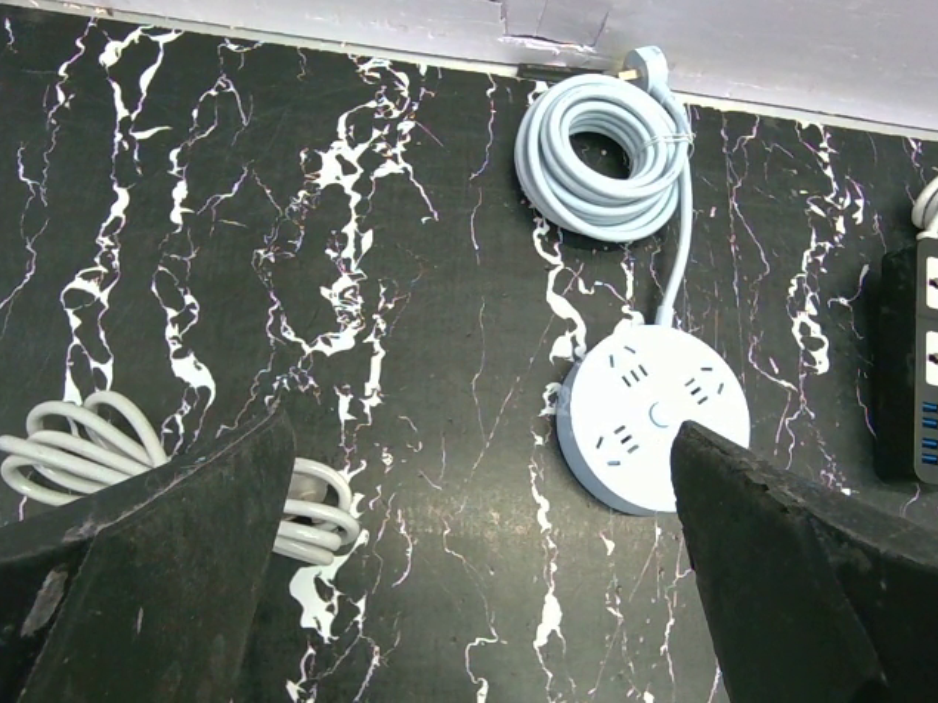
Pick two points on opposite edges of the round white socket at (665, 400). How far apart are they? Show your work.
Actual size ~ 11.2 cm
Edge pixels: (577, 478), (718, 354)
Apparent size = sqrt((718 - 577)**2 + (478 - 354)**2) = 188 px
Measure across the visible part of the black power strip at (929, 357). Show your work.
Actual size ~ 15.4 cm
Edge pixels: (929, 239), (929, 482)
Apparent size = 482 - 239 = 243 px
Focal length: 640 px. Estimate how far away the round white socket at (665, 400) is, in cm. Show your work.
Depth = focal length * actual size / apparent size = 640 * 11.2 / 188 = 38.1 cm
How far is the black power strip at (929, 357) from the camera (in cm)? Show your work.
Depth = focal length * actual size / apparent size = 640 * 15.4 / 243 = 40.6 cm
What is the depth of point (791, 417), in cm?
40.7
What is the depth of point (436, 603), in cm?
34.1
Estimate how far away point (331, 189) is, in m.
0.40
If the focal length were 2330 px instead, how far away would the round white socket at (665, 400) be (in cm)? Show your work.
Depth = focal length * actual size / apparent size = 2330 * 11.2 / 188 = 138.8 cm
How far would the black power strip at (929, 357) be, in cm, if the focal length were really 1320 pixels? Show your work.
Depth = focal length * actual size / apparent size = 1320 * 15.4 / 243 = 83.7 cm
